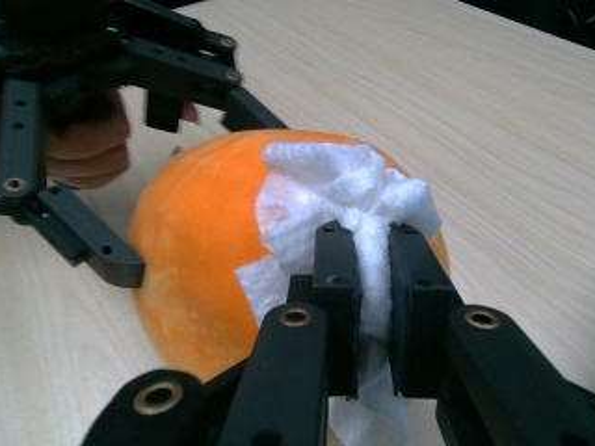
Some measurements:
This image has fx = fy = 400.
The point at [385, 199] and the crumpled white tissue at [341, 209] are 1.2 cm apart.
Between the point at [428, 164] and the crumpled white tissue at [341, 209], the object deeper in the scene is the point at [428, 164].
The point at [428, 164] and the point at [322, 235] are 23.0 cm apart.
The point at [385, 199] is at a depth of 10.7 cm.
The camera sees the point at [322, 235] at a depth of 9.4 cm.
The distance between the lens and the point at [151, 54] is 17.7 cm.
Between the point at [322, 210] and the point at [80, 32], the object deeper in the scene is the point at [80, 32].
